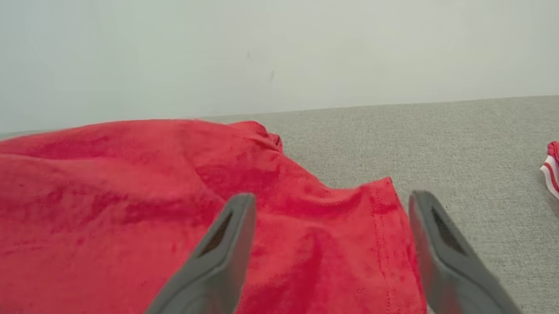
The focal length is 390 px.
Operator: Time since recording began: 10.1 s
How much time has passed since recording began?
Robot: 10.1 s
Operator: Please tell me whether the grey fabric-covered worktop at [495, 149] or the point at [157, 235] is farther from the camera.
Robot: the grey fabric-covered worktop
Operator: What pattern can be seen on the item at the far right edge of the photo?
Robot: Red and white stripes
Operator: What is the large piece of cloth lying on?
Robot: A grey, textured surface
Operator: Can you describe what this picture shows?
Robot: A large red cloth lies rumpled on a grey surface in front of a pale wall, with two gripper fingers in the foreground and a red and white item at the right edge.
Operator: distance from camera to the point at [529, 177], in m?
Robot: 0.27 metres
